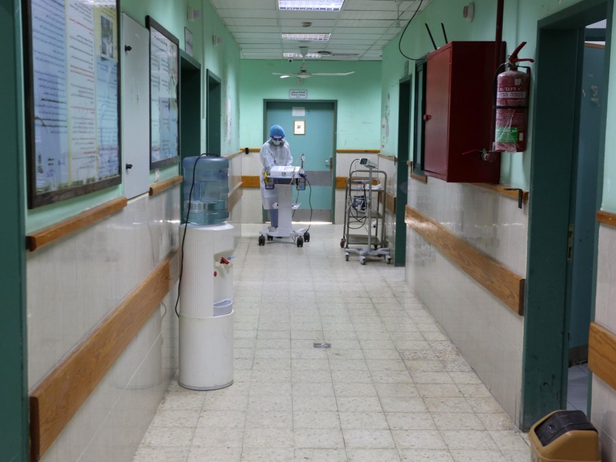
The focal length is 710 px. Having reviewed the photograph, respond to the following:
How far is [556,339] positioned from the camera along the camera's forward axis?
3.87m

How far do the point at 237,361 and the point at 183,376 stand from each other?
641 mm

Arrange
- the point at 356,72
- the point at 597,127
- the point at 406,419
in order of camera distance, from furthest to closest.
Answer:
the point at 356,72
the point at 597,127
the point at 406,419

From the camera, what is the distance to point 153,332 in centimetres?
400

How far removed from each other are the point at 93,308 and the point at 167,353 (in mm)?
1784

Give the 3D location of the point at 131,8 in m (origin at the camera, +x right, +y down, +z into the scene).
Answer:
(-0.86, -1.09, 3.49)

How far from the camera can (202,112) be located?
6.34m

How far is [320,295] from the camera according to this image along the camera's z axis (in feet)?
23.9

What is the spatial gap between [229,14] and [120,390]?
5605 millimetres

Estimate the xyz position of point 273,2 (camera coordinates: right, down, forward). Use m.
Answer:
(-0.35, -2.33, 7.26)

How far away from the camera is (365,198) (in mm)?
9397

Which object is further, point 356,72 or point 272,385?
point 356,72

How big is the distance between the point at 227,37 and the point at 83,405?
700 cm

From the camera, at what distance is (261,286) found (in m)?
7.66

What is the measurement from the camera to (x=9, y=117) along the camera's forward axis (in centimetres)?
192

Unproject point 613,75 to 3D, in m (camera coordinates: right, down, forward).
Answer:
(1.14, -0.58, 2.66)

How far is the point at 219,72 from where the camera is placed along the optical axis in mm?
8120

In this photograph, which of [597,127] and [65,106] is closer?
[65,106]

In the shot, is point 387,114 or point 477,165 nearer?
point 477,165

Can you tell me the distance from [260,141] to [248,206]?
3.96 feet

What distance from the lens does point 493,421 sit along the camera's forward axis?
4.08 m

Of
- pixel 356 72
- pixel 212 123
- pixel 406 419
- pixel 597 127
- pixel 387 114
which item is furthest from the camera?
pixel 356 72

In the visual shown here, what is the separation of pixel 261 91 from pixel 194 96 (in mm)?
6821
